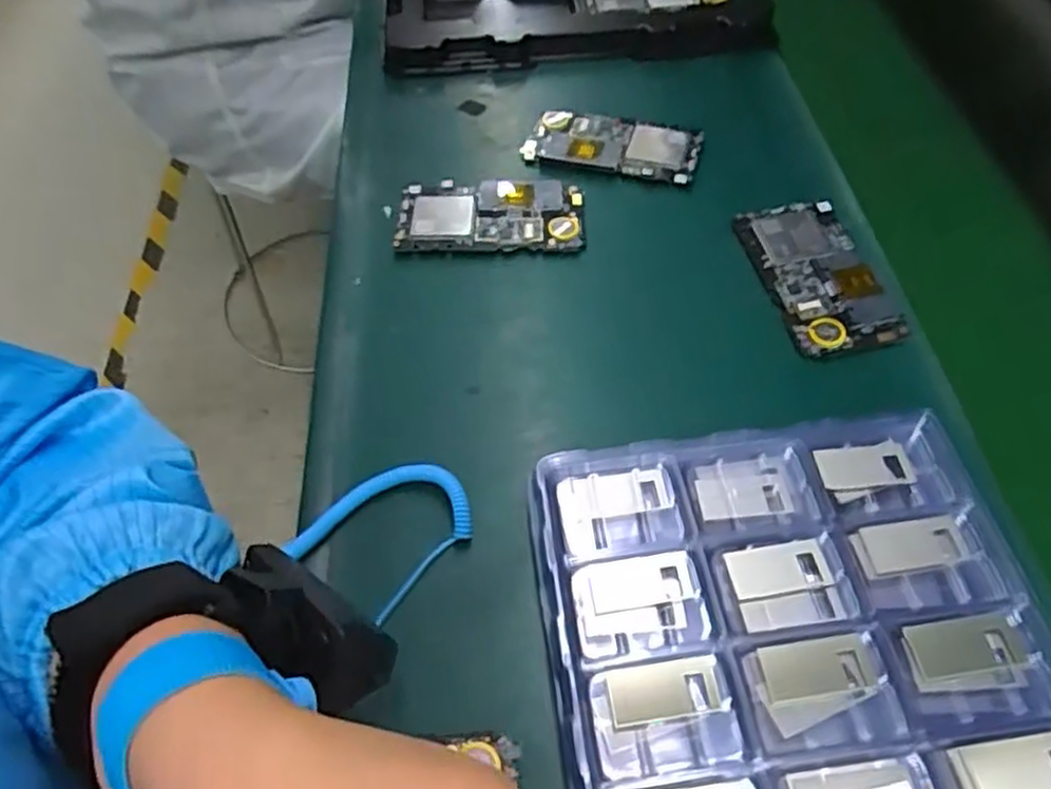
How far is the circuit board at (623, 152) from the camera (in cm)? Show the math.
Edge pixels: (530, 133), (699, 159)
Actual span ≈ 12.6 cm
Span in pixels = √((699 - 530)² + (159 - 133)²) = 171 px
Focal length ≈ 770 px
Distance from the camera = focal length × actual span / span in pixels = 770 × 12.6 / 171 = 56.7 cm
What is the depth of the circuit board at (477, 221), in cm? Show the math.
Edge pixels: (397, 215), (584, 216)
Actual span ≈ 12.7 cm
Span in pixels = √((584 - 397)² + (216 - 215)²) = 187 px
Distance from the camera = focal length × actual span / span in pixels = 770 × 12.7 / 187 = 52.3 cm
